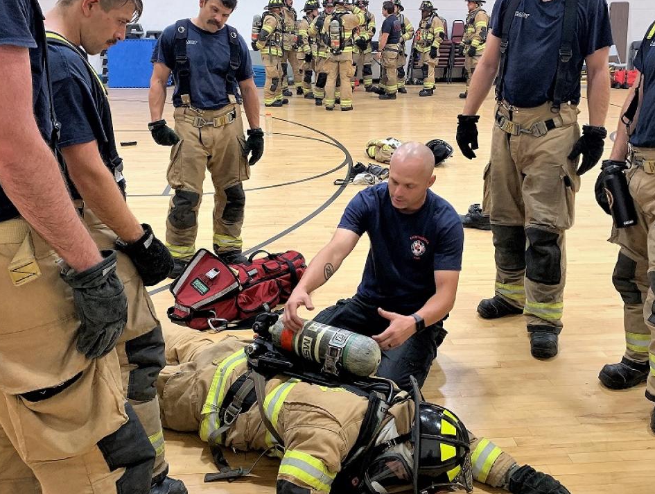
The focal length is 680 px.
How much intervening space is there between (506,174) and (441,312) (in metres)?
1.32

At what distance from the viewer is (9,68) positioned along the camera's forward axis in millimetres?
1355

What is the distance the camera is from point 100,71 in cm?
1678

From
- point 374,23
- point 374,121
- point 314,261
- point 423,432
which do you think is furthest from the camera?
point 374,23

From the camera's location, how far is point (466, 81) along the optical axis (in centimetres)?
1727

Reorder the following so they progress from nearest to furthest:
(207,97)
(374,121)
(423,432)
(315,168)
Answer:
(423,432) → (207,97) → (315,168) → (374,121)

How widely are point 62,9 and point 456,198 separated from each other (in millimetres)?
5382

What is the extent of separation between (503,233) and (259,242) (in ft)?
7.31

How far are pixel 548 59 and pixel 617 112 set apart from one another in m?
9.96

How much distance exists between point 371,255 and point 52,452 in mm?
2161

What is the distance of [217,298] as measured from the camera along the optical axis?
4435 millimetres

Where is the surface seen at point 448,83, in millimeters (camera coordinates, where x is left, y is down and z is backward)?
(-3120, -4225, -17610)

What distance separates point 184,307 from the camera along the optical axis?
4410mm

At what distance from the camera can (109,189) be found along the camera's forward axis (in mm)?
2079

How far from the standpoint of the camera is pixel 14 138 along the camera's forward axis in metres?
1.39

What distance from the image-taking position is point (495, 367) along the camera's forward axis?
3.91 metres

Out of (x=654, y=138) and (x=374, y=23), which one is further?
(x=374, y=23)

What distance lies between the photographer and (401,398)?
2826 millimetres

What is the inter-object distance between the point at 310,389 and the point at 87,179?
1.24 meters

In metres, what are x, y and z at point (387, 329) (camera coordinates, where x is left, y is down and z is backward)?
(-0.27, 0.37, -3.09)

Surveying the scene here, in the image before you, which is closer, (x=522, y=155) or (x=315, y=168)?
(x=522, y=155)

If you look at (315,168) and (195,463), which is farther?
(315,168)

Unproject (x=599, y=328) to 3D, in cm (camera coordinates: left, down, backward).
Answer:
(-173, 52, -435)
